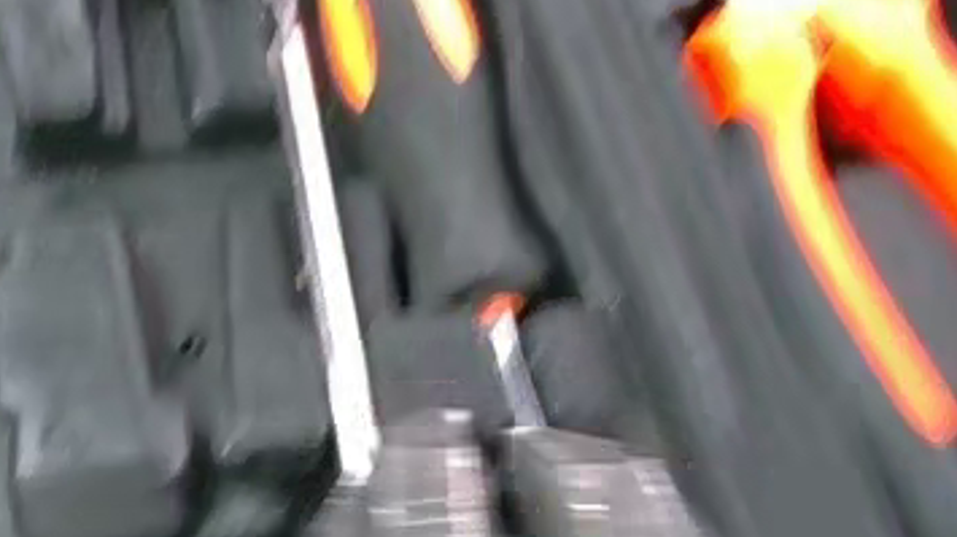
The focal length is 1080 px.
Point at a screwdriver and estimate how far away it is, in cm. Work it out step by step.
Position in the image: (394, 14)
Opposite edges: (368, 167), (501, 122)
Size in pixels = √((501 - 368)² + (167 - 122)²) = 140 px
True size ≈ 2.2 cm
Depth = focal length × true size / size in pixels = 1080 × 2.2 / 140 = 17.0 cm
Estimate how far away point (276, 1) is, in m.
0.184
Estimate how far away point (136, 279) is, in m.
0.151
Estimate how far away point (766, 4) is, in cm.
18.1
